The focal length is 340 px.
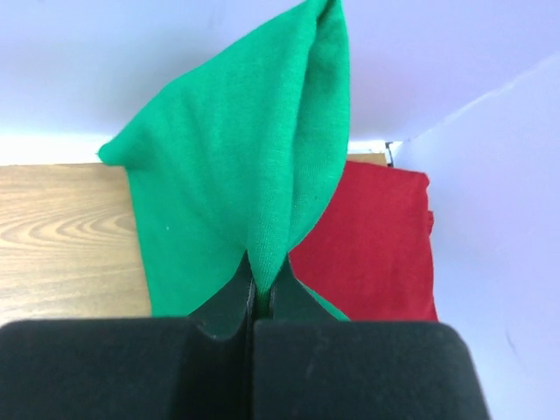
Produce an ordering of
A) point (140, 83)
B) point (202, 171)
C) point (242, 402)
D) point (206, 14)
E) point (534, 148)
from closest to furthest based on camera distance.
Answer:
point (242, 402) < point (202, 171) < point (206, 14) < point (140, 83) < point (534, 148)

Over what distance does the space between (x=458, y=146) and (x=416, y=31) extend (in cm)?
18.7

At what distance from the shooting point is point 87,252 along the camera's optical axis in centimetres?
30.3

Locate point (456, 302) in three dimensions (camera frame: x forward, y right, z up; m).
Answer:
(0.384, 0.196, -0.102)

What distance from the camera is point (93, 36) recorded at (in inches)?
7.61

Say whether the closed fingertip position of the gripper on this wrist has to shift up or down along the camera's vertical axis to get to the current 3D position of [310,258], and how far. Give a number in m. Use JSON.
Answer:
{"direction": "down", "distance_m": 0.024}

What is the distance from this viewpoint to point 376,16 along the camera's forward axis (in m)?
0.22

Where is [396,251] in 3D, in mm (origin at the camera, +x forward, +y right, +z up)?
(365, 122, -42)

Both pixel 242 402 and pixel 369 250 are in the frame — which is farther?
pixel 369 250

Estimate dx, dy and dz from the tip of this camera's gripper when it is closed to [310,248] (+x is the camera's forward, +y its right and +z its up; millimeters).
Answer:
(171, 32, -15)

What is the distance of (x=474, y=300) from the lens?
1.191 feet

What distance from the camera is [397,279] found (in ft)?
1.18

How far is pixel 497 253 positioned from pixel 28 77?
0.42 m

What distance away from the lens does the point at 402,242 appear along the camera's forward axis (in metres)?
0.37

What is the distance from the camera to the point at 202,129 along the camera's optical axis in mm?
163

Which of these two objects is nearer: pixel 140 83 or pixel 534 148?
pixel 140 83

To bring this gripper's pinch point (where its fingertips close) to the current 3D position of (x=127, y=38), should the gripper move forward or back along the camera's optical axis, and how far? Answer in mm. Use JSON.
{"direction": "forward", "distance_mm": 51}

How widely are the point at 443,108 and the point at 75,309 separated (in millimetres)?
415

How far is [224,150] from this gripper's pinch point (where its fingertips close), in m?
0.05

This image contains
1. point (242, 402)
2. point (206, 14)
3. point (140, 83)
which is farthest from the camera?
point (140, 83)

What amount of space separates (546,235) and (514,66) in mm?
155

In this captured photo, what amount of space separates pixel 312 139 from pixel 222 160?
4.7 centimetres

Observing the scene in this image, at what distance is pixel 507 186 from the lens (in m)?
0.33

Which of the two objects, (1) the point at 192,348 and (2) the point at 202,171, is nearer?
(1) the point at 192,348

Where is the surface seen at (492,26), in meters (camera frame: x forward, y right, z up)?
(0.246, 0.152, 0.134)

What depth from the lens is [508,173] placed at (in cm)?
32.7

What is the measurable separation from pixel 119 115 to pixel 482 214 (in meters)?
0.36
